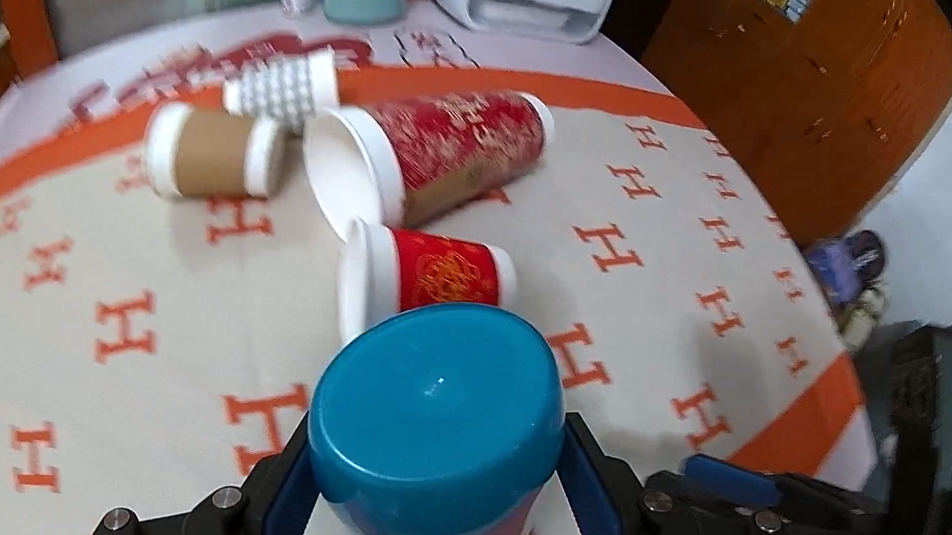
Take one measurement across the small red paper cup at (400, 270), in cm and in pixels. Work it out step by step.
Real size ≈ 9.0 cm
Opposite edges: (338, 284), (499, 248)
Apparent size = √((499 - 338)² + (284 - 248)²) = 165 px
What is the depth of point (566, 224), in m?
0.30
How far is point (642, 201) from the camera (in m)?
0.34
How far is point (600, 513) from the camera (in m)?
0.08
